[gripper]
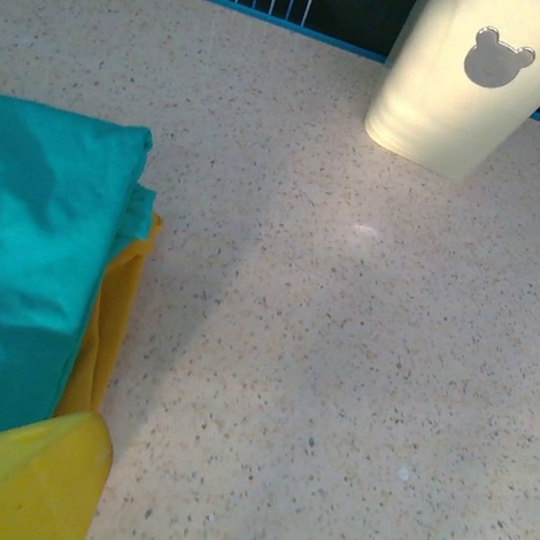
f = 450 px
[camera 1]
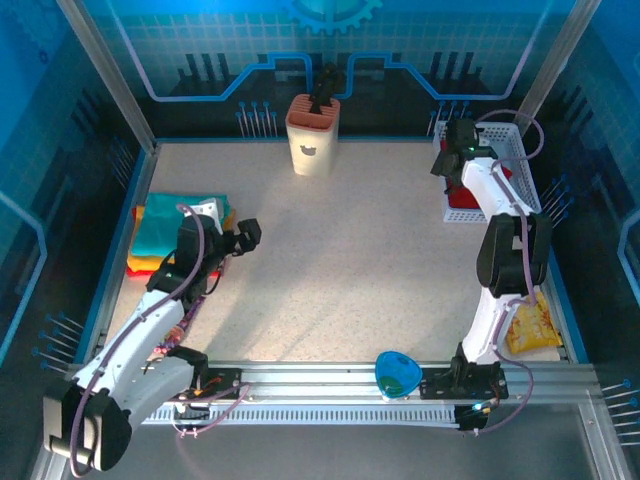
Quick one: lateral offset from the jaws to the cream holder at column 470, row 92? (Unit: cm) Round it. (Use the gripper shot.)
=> Probably 11 centimeters to the right.
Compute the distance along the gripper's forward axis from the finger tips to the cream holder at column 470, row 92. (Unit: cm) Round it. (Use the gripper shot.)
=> About 32 centimeters, forward only.
